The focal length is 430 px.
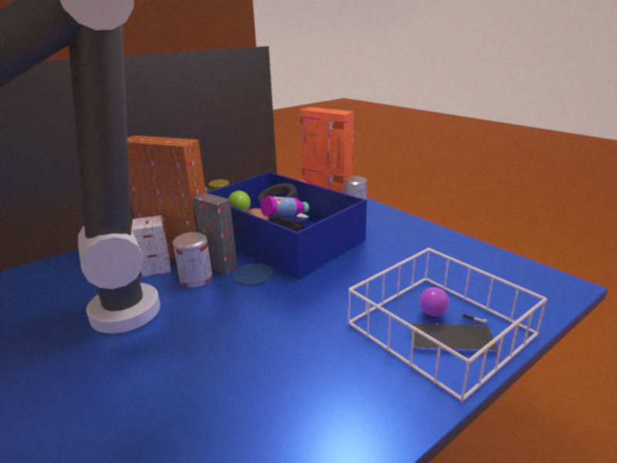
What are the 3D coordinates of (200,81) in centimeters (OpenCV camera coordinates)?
(-38.8, -53.8, 154.2)

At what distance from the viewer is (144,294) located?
2.977 feet

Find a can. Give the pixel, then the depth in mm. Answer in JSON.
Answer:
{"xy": [193, 259], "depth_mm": 954}

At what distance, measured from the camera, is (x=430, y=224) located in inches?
49.34

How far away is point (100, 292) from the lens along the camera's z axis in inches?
33.23

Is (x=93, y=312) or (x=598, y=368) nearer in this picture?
(x=93, y=312)

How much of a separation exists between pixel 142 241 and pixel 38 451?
1.580 feet

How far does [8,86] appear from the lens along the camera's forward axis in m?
1.21

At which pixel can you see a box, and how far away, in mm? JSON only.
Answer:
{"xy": [327, 147], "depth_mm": 1343}

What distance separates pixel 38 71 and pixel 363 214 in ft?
3.34

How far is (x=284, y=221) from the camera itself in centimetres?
122.4

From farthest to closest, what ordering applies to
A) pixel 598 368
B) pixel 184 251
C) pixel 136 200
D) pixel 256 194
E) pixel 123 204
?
1. pixel 598 368
2. pixel 256 194
3. pixel 136 200
4. pixel 184 251
5. pixel 123 204

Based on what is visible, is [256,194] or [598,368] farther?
[598,368]

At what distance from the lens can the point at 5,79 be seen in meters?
0.63

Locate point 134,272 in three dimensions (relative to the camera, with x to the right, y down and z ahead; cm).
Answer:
(-33.3, 7.7, 82.3)

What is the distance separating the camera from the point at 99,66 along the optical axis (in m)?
0.69

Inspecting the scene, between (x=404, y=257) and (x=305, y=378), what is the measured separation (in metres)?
0.47

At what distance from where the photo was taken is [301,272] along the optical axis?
1.00m

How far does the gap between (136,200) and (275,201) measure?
345mm

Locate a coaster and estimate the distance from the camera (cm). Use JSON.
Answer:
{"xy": [252, 275], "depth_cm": 102.4}
